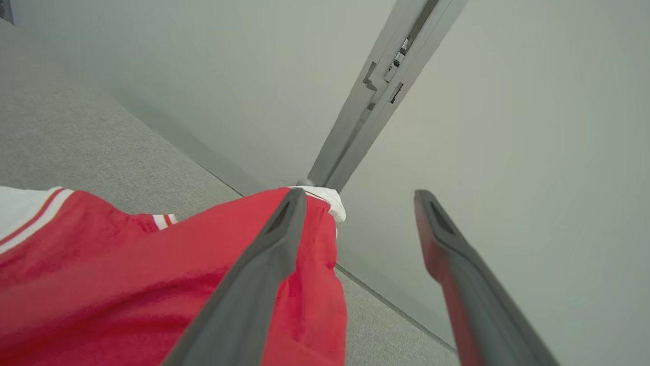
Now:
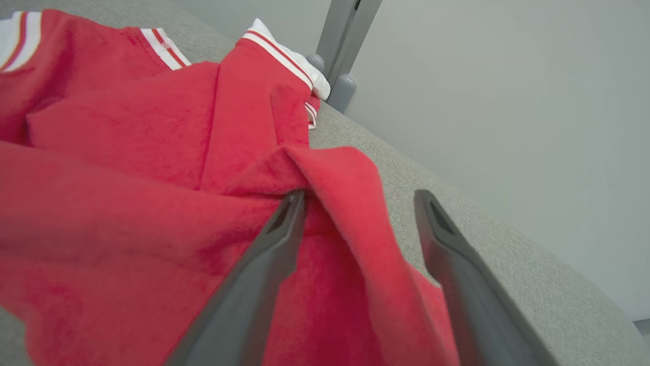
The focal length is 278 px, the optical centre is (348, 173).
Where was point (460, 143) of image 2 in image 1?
hidden
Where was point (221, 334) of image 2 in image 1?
on the gripper
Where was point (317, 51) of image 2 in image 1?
[308, 176]
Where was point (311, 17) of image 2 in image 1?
[303, 145]
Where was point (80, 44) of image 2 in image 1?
[92, 238]
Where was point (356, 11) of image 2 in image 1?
[343, 146]
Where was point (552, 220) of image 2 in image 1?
hidden
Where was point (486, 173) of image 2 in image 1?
hidden
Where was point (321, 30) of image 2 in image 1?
[311, 157]
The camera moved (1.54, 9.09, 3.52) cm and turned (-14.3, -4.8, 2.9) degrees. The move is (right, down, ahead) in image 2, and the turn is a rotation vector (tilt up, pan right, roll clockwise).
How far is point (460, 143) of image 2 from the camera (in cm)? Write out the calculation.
Same point in image 1: hidden, so can't triangulate
Depth ~ 53.8 cm
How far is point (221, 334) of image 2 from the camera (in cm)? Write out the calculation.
Same point in image 1: it moves with the camera, so can't triangulate
Depth ~ 5.5 cm
